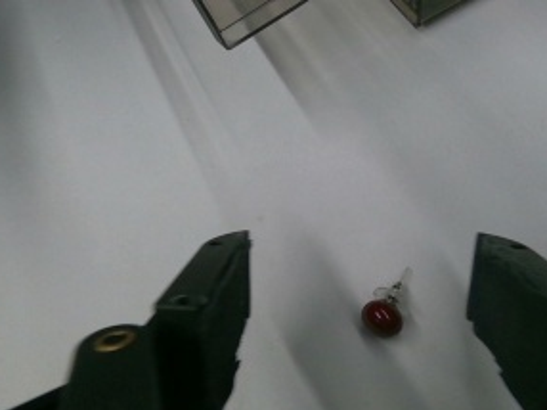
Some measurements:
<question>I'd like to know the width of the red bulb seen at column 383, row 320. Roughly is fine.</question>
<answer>Roughly 1 cm.</answer>
